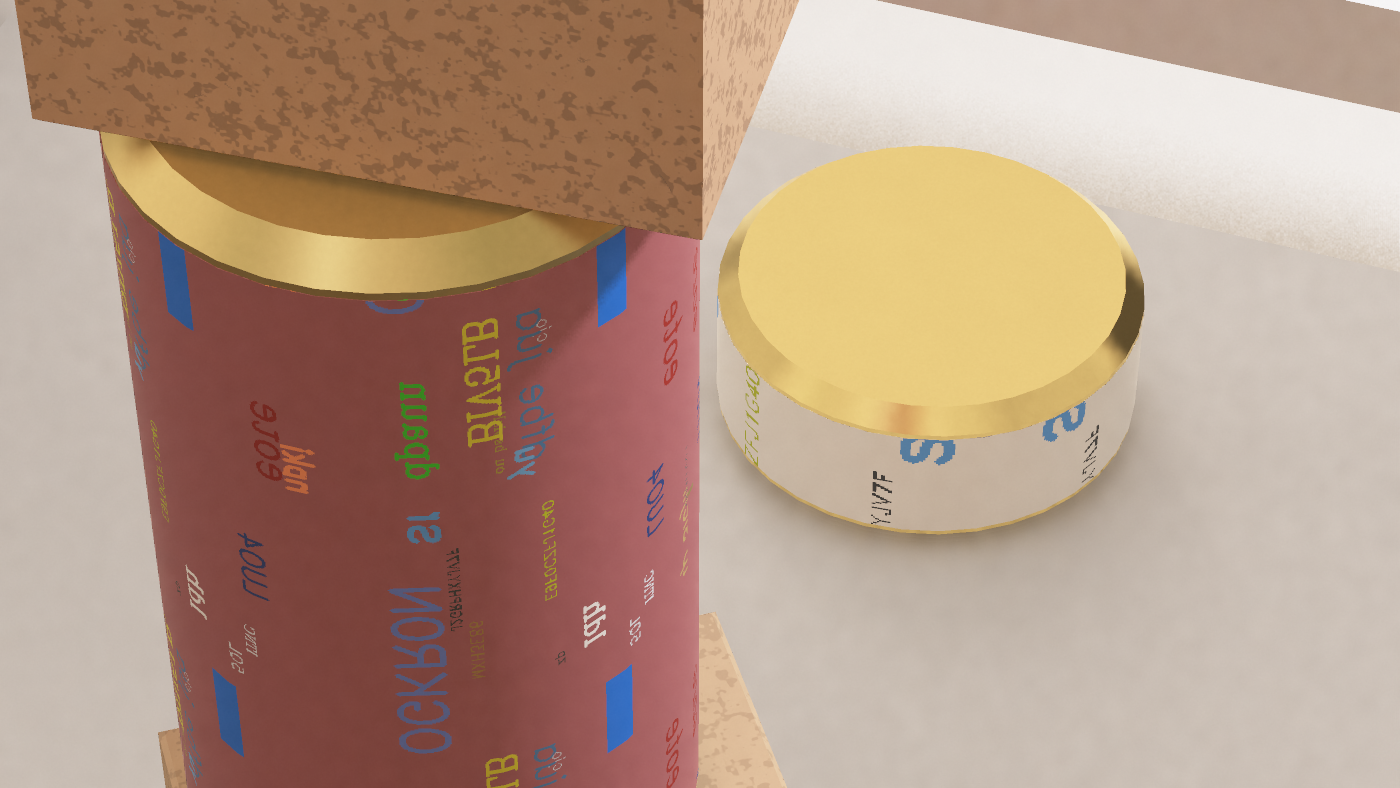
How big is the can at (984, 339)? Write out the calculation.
True size ≈ 8.3 cm
Opposite edges: (717, 339), (1141, 339)
Size in pixels = 1141 - 717 = 424 px
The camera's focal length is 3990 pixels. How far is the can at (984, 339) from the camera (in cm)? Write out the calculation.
Depth = focal length × true size / size in pixels = 3990 × 8.3 / 424 = 78.1 cm
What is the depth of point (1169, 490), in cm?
79.7
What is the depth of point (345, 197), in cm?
42.0
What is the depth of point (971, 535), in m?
0.79
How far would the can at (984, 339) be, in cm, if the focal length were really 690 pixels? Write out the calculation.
Depth = focal length × true size / size in pixels = 690 × 8.3 / 424 = 13.5 cm
